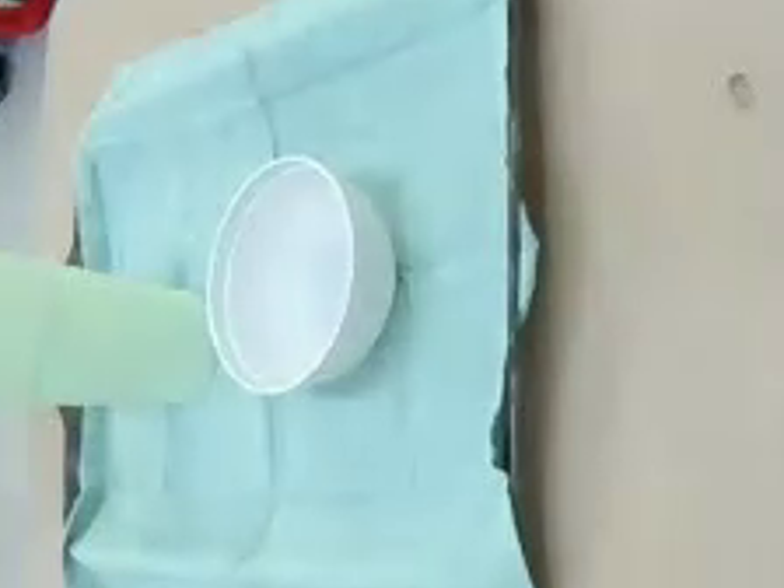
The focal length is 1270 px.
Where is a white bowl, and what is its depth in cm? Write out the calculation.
Location: (299, 257)
Edge pixels: (301, 159), (301, 386)
Apparent size = 386 - 159 = 227 px
Actual size ~ 9.8 cm
Distance = focal length * actual size / apparent size = 1270 * 9.8 / 227 = 54.8 cm
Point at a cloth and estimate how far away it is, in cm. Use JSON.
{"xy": [337, 512], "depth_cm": 51.9}
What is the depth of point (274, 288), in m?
0.537
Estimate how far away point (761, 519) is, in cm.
43.1
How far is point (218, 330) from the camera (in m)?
0.552
